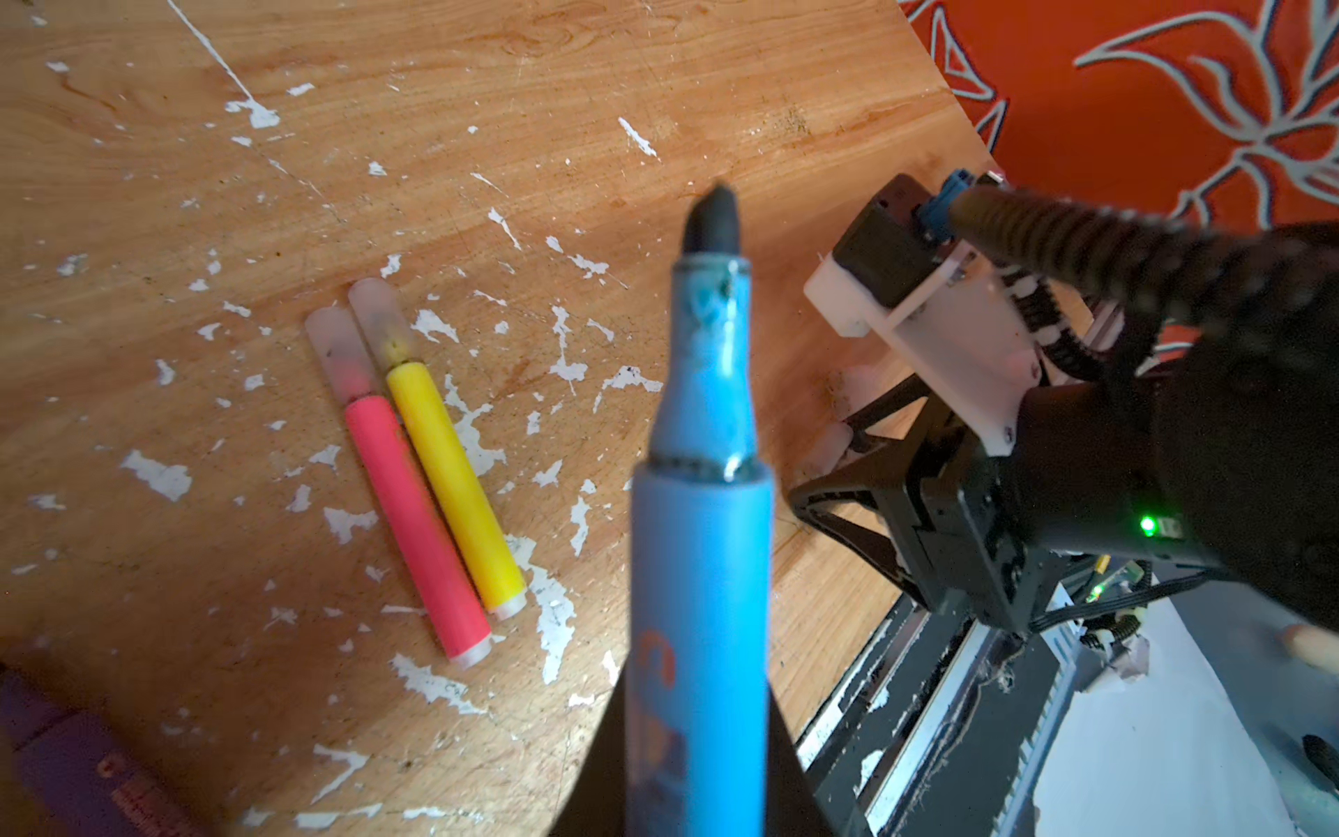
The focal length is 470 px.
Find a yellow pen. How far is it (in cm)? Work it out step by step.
Pixel: (453, 480)
Opposite edges: (364, 279), (513, 614)
Size in pixels = √((513 − 364)² + (614 − 279)²) = 367 px
Physical size ≈ 13.4 cm
Distance from the camera = focal length × physical size / size in pixels = 470 × 13.4 / 367 = 17.2 cm
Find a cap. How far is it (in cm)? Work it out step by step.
Pixel: (332, 329)
Opposite edges: (322, 308), (362, 396)
Size in pixels = √((362 − 322)² + (396 − 308)²) = 97 px
Physical size ≈ 3.5 cm
Distance from the camera = focal length × physical size / size in pixels = 470 × 3.5 / 97 = 17.0 cm
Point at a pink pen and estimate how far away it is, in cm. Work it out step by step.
Pixel: (429, 553)
Opposite edges: (321, 309), (477, 661)
Size in pixels = √((477 − 321)² + (661 − 309)²) = 385 px
Physical size ≈ 13.6 cm
Distance from the camera = focal length × physical size / size in pixels = 470 × 13.6 / 385 = 16.6 cm
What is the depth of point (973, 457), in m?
0.161
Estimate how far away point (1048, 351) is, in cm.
16.0
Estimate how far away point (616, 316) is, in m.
0.240
